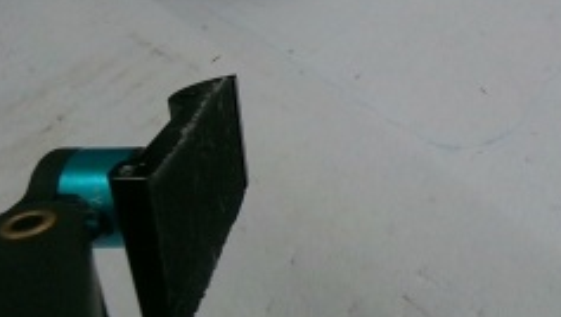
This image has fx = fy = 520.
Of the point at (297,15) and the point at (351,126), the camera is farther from the point at (297,15).
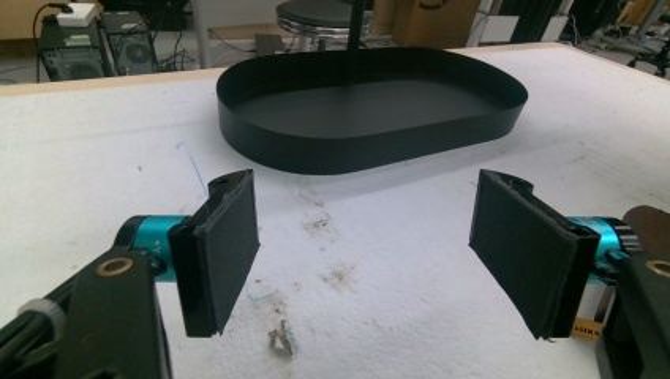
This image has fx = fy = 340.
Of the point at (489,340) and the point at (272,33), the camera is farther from the point at (272,33).
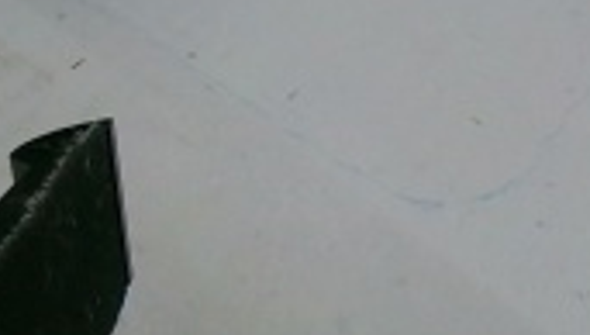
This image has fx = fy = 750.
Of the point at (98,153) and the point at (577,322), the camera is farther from the point at (577,322).
